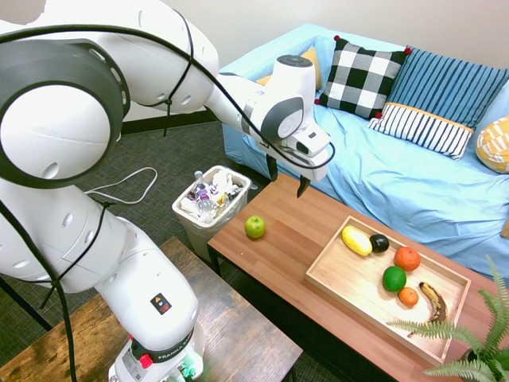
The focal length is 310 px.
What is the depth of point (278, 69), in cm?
57.9
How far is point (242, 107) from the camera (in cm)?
57.9
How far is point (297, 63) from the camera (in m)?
0.57
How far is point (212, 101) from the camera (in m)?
0.41
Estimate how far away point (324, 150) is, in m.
0.69
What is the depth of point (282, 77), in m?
0.57
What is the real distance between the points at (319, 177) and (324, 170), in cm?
1.8
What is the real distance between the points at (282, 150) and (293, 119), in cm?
16.8
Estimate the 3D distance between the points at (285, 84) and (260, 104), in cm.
5.9
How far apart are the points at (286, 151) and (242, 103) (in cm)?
19.9
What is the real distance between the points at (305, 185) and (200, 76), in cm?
48.6
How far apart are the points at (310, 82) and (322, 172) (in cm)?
20.2
